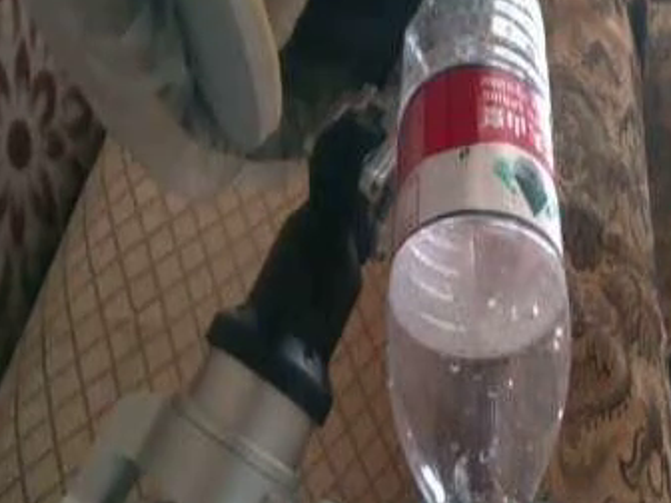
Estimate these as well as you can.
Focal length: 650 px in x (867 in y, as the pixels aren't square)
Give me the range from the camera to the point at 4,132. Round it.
Roughly 27 inches.
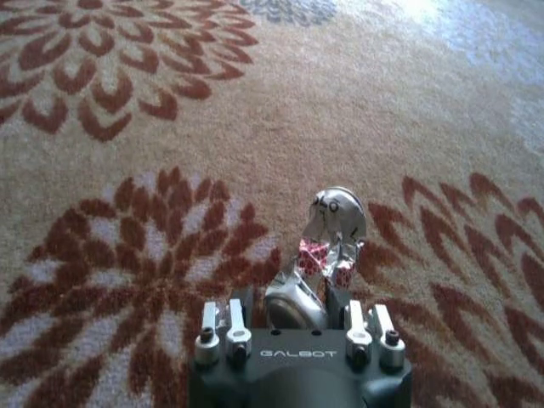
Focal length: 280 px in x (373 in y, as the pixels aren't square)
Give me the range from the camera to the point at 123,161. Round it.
Roughly 11 inches.
